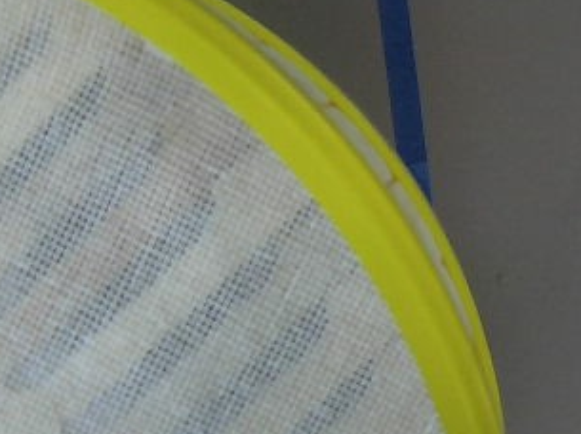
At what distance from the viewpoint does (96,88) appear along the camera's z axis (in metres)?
0.168

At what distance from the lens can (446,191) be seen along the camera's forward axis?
0.293 m

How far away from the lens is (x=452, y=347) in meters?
0.128

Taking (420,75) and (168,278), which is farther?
(420,75)

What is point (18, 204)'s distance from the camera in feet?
0.597

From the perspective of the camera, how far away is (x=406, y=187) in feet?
0.484

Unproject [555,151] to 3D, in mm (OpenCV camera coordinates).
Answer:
(88, -22, 285)

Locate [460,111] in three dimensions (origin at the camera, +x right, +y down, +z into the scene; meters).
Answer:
(0.056, -0.035, 0.289)

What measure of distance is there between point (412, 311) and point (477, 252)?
0.173 metres

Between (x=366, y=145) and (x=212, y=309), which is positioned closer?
(x=366, y=145)

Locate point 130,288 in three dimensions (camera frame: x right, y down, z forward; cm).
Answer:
(-3.1, 1.4, 18.2)

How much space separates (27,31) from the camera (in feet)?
0.550

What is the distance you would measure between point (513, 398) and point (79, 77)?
0.196 meters

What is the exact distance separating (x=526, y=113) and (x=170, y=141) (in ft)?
0.514

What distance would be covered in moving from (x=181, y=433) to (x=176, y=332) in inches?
0.84

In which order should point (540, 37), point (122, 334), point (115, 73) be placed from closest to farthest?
point (115, 73) → point (122, 334) → point (540, 37)

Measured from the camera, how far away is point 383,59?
291 mm

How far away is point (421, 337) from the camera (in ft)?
0.421

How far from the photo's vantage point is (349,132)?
0.440 feet

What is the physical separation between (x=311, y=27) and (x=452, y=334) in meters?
0.184

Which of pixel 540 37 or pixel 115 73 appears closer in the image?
pixel 115 73

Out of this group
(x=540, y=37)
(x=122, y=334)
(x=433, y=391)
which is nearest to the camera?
(x=433, y=391)
